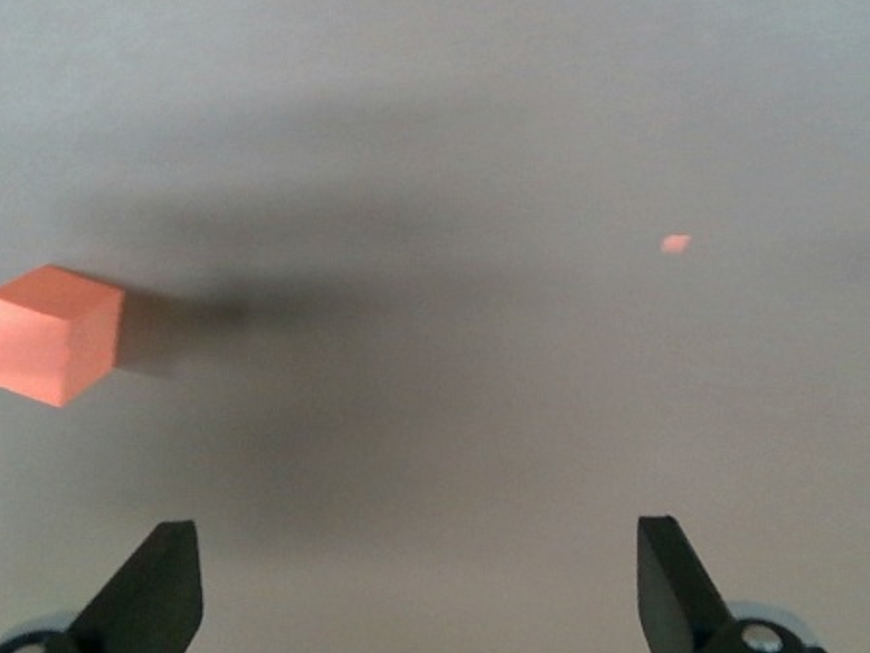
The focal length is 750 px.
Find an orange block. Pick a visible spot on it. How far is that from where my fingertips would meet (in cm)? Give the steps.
Where the fingertips would meet: at (419, 528), depth: about 16.4 cm
Orange block: at (51, 322), depth: about 44.3 cm
Forward = object depth - fingertip depth = 44.3 - 16.4 = 27.9 cm
Right of the fingertips: about -23.9 cm
Down from the fingertips: about -2.1 cm
Total distance = sqrt(forward^2 + right^2 + down^2) = sqrt(27.9^2 + (-23.9)^2 + (-2.1)^2) = 36.8 cm
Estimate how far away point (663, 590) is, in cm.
12.8
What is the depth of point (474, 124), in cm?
45.0
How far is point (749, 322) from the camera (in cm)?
45.7
